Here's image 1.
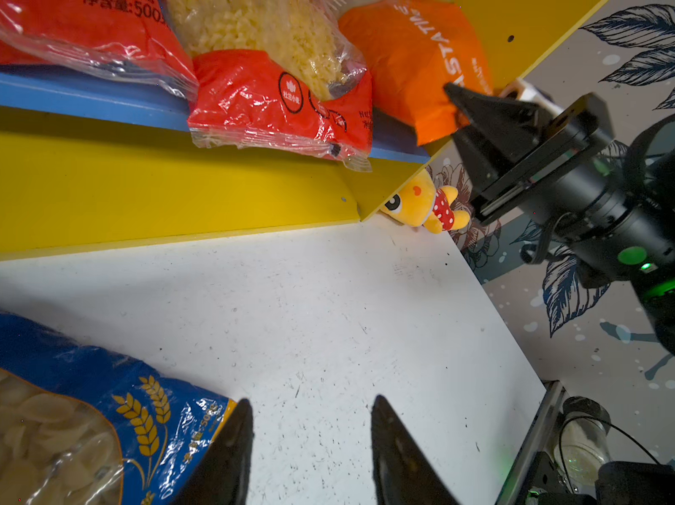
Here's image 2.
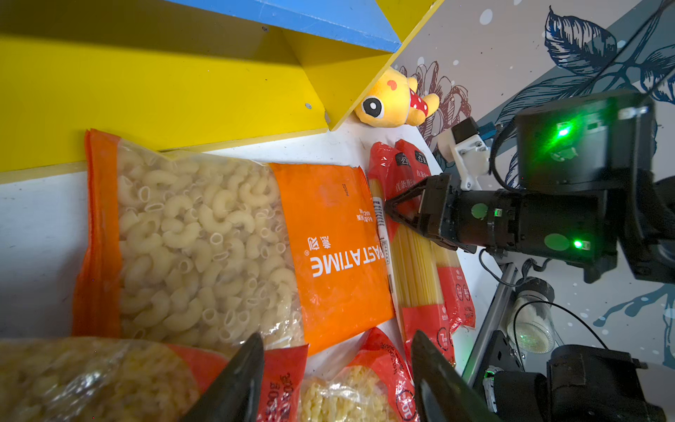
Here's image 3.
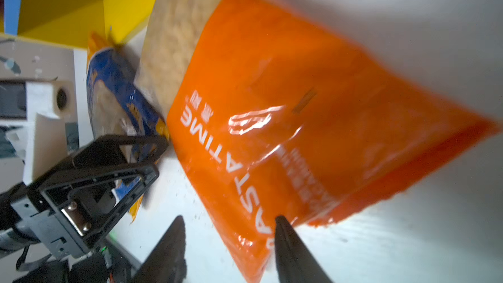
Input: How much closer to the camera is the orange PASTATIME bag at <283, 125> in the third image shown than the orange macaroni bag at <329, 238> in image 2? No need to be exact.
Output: 5 inches.
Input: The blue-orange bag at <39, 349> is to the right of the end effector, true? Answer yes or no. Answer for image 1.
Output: No.
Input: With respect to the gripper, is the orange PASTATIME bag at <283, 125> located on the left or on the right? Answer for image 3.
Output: Right.
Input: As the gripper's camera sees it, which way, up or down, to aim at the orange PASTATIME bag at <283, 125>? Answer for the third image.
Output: Up.
